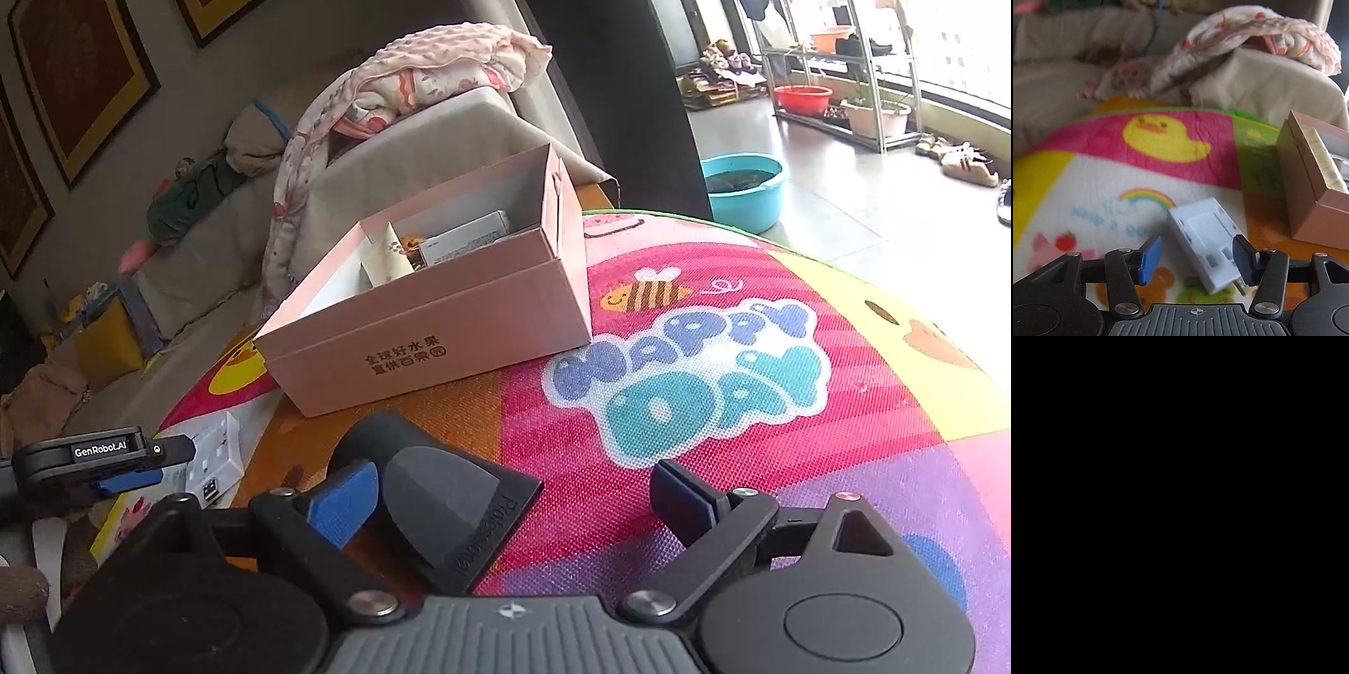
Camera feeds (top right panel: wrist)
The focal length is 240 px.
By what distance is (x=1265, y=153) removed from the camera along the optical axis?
34.1cm

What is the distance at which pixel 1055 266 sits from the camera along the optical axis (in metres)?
0.078

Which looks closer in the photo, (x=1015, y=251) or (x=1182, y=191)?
(x=1015, y=251)

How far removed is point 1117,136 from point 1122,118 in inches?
2.39

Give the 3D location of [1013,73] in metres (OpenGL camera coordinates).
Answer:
(-0.713, 0.411, -0.763)

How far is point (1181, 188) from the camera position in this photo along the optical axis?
9.75 inches

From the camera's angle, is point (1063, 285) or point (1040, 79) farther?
point (1040, 79)

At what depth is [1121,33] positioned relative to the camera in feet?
3.036

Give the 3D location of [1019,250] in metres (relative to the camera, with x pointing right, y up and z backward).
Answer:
(-0.134, -0.064, -0.152)

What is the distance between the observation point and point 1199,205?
203 mm

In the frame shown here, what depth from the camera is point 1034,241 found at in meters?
0.162

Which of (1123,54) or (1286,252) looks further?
(1123,54)

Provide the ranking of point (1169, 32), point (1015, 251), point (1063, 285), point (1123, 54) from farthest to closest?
point (1169, 32) > point (1123, 54) > point (1015, 251) > point (1063, 285)

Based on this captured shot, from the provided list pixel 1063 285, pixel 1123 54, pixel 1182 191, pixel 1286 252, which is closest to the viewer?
pixel 1063 285

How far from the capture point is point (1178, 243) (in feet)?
0.621

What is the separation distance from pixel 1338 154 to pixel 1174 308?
1.288 feet

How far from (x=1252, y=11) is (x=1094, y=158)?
0.497m

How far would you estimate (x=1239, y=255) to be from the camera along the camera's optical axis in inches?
4.54

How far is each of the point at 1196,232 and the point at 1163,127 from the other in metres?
0.205

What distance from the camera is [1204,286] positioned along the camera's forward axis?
6.25 inches

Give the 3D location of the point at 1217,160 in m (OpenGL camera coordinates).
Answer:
(0.047, 0.009, -0.302)

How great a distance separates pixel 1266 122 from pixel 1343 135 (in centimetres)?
17.0

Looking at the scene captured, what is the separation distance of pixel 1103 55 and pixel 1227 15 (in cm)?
55.6
